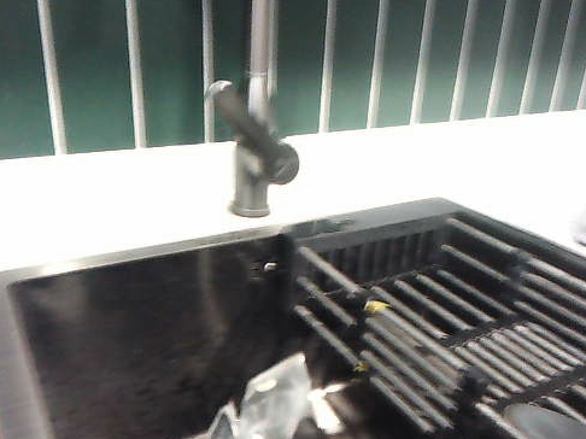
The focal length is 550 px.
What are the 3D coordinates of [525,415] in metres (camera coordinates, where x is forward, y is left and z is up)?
(0.380, -0.160, -0.135)

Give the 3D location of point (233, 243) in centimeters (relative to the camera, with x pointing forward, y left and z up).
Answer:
(49.5, 5.4, -2.1)

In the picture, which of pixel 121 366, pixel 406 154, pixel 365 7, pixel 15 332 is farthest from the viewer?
pixel 406 154

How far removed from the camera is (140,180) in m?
0.568

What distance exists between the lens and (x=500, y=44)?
800 mm

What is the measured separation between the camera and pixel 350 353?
0.462 metres

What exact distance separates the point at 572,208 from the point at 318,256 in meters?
0.337

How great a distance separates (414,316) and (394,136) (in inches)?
11.51

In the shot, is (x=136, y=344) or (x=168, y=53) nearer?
(x=136, y=344)

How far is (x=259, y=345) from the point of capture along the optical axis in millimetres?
553

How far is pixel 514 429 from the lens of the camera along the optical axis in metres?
0.330

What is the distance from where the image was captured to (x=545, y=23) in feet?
2.741

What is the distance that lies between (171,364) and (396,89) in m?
0.451

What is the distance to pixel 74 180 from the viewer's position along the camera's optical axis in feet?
1.750

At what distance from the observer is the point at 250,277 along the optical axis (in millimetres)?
518

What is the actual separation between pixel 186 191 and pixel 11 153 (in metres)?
0.173

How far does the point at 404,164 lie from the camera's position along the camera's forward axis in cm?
76.0

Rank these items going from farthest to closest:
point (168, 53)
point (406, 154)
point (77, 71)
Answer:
point (406, 154), point (168, 53), point (77, 71)

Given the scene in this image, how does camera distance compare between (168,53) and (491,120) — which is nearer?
(168,53)

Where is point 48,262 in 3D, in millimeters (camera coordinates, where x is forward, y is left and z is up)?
(436, 195, -34)

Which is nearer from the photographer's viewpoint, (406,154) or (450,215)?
(450,215)

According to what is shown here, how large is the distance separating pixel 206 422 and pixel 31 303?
224 mm

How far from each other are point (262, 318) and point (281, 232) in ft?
0.301
